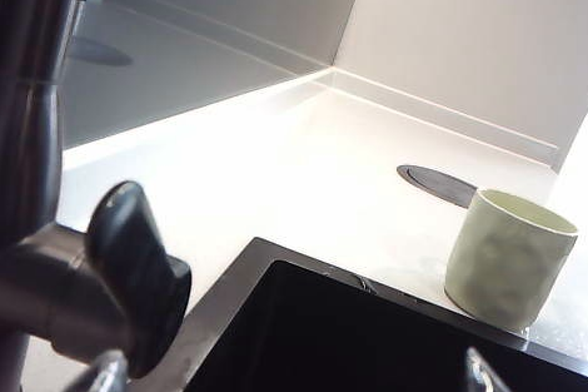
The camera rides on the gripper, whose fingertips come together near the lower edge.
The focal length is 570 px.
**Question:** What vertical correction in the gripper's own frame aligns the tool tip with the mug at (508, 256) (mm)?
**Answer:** Down by 218 mm.

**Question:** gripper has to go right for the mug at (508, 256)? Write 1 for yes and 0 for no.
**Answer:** 1

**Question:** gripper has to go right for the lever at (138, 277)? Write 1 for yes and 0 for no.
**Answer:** 0

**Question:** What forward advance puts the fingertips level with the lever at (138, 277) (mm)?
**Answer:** 54 mm.

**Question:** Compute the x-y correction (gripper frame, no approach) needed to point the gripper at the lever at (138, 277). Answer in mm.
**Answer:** Left by 48 mm; down by 27 mm.

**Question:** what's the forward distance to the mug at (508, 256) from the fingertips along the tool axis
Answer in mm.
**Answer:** 293 mm.

